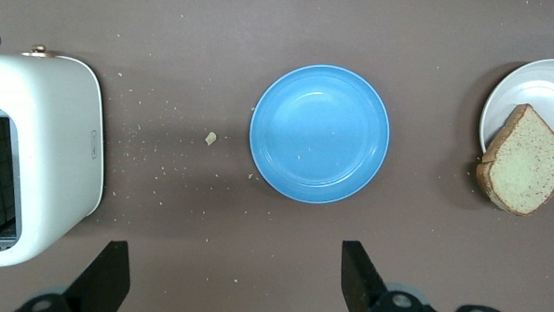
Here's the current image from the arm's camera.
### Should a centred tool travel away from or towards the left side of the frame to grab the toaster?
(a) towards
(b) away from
a

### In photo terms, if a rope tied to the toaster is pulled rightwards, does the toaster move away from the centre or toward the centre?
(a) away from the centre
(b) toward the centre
b

